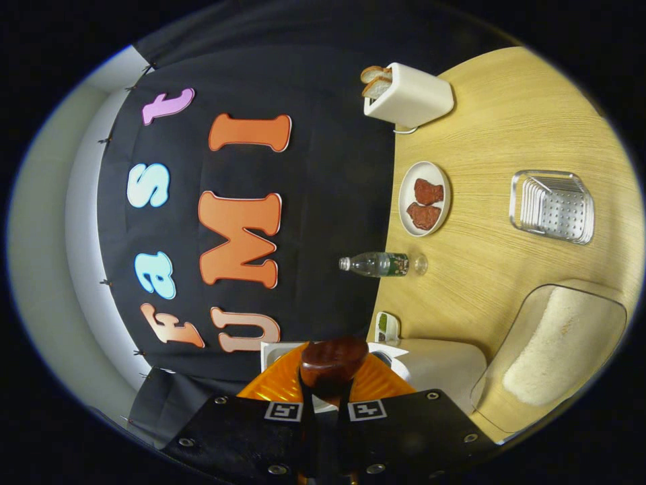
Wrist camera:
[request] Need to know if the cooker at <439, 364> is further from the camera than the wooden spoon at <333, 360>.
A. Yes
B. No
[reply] A
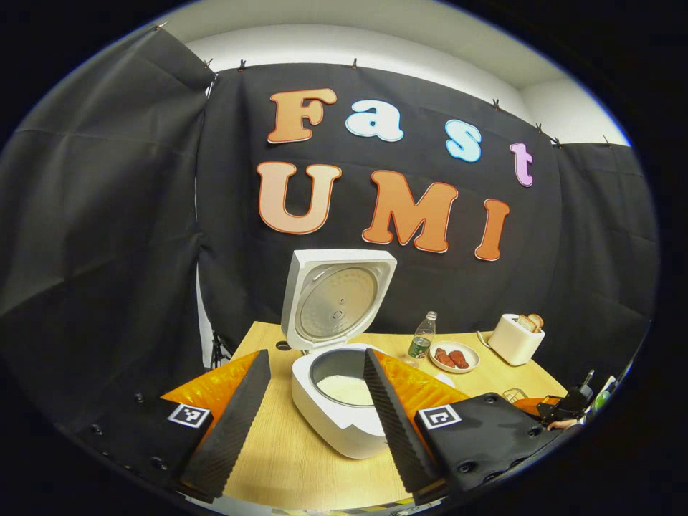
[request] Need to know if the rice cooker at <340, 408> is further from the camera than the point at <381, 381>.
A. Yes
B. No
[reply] A
